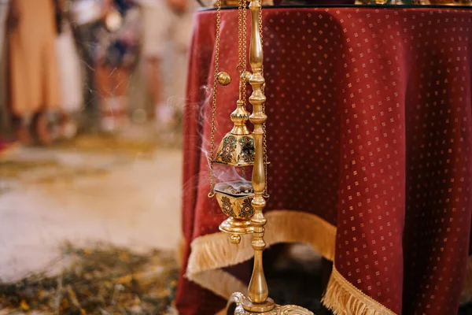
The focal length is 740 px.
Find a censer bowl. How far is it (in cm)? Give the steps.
Location: (235, 207)
Edges: (233, 181), (238, 242)
Span in the image = √((238 - 233)² + (242 - 181)²) = 61 px
True span ≈ 13.0 cm
Depth = focal length · true span / span in the image = 740 · 13.0 / 61 = 157.7 cm
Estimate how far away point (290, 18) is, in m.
1.697
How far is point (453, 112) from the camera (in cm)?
168.7
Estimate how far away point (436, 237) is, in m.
1.723
